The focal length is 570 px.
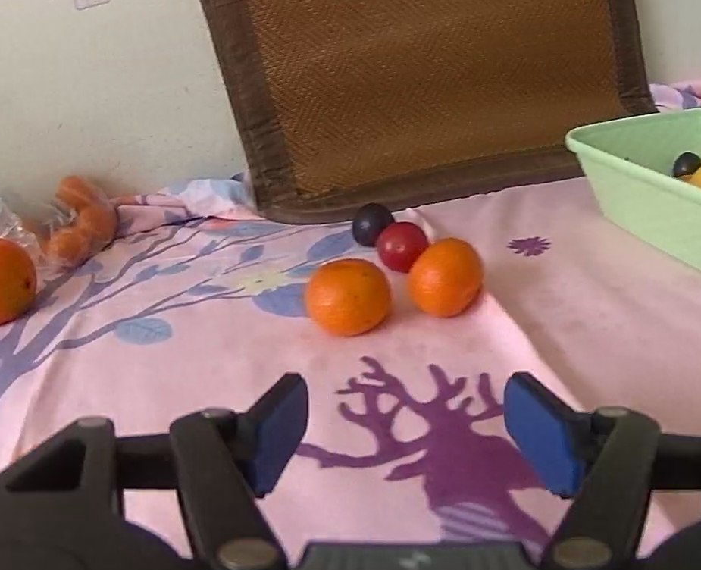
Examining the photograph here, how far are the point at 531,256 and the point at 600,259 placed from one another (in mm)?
40

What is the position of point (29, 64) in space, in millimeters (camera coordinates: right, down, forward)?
(-296, -191, 422)

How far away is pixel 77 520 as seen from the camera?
0.065 meters

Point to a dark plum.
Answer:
[372, 224]

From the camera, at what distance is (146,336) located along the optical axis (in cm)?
30.1

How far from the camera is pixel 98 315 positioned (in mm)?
330

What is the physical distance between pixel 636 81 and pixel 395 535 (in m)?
0.491

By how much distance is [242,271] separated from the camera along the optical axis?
0.358 m

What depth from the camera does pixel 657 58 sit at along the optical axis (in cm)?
49.2

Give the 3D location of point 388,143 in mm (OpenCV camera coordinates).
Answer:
(32, -123, 481)

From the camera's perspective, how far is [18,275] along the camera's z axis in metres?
0.342

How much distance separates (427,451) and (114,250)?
345 mm

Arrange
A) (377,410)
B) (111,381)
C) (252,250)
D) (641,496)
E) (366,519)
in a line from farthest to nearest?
(252,250) → (111,381) → (377,410) → (366,519) → (641,496)

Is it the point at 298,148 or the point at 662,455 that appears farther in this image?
the point at 298,148

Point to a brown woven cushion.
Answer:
(424,12)

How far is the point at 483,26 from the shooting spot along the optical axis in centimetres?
44.0

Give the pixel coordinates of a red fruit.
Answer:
(402, 245)

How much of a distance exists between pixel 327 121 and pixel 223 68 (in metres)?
0.101

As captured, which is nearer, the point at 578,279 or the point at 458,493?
the point at 458,493

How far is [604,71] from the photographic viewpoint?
467 mm
